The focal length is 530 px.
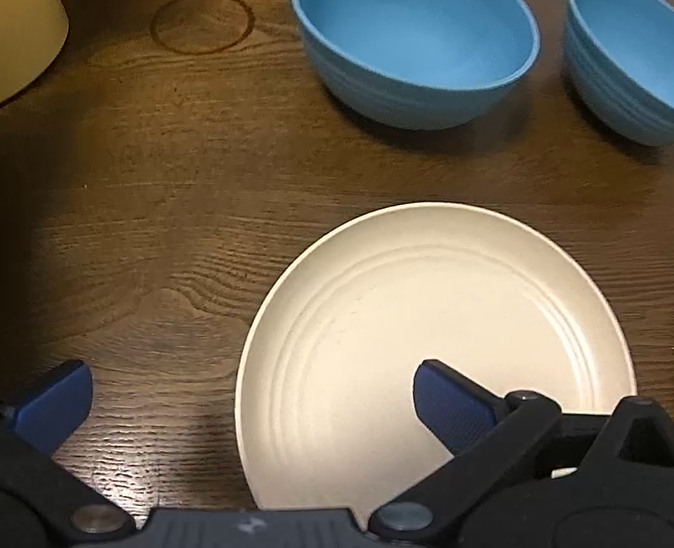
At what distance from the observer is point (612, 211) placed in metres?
0.317

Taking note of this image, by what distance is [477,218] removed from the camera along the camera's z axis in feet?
0.877

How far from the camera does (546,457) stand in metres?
0.094

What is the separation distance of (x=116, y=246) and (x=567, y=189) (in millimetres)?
280

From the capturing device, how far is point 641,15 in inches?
13.42

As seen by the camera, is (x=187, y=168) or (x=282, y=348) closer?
(x=282, y=348)

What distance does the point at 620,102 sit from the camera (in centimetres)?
29.4

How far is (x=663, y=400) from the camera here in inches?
10.47

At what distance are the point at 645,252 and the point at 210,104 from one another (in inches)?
11.96

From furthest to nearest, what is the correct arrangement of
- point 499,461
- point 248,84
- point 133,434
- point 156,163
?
1. point 248,84
2. point 156,163
3. point 133,434
4. point 499,461

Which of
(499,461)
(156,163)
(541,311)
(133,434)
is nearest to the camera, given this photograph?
(499,461)

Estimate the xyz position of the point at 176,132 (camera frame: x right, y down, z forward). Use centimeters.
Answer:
(-9.7, -8.7, 30.2)

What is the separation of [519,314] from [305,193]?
136 mm

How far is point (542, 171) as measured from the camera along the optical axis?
1.060 feet

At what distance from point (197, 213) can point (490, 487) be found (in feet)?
0.782

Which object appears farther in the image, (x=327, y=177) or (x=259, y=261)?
(x=327, y=177)

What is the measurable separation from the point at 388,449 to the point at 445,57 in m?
0.253

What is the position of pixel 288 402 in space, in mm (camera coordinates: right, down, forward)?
(-21, 57, 228)

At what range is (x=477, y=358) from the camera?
25.4 centimetres

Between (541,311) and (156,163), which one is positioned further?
(156,163)

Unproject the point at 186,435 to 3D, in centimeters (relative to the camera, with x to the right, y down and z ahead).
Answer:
(-6.8, 7.7, 23.0)

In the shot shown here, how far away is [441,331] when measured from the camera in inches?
10.14

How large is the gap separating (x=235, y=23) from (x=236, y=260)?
194 mm
